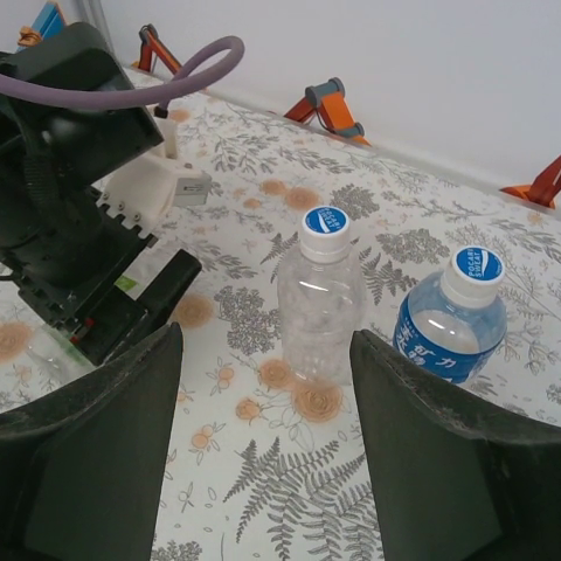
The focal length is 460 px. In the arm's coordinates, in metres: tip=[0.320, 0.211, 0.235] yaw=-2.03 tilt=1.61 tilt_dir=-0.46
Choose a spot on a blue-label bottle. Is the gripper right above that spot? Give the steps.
Blue-label bottle: pixel (450, 333)
Spot straight below the gripper: (284, 525)
Error right in the image ≈ 0.103 m
Error up in the image ≈ 0.073 m
Image right, in the arm's axes = (cos(yaw), sin(yaw)) = (cos(-2.03), sin(-2.03)) = (-0.443, -0.896)
Image up, in the arm's axes = (-sin(yaw), cos(yaw)) = (0.896, -0.443)
Move = error right × image right + error up × image up = 0.103 × (-0.443, -0.896) + 0.073 × (0.896, -0.443) = (0.020, -0.125) m
Goal = tip + move = (0.320, 0.211) + (0.020, -0.125) = (0.340, 0.086) m
Length of the move = √(0.020² + (-0.125)²) = 0.127 m
Lined up (within 0.02 m)? 0.127 ≥ 0.02, so no
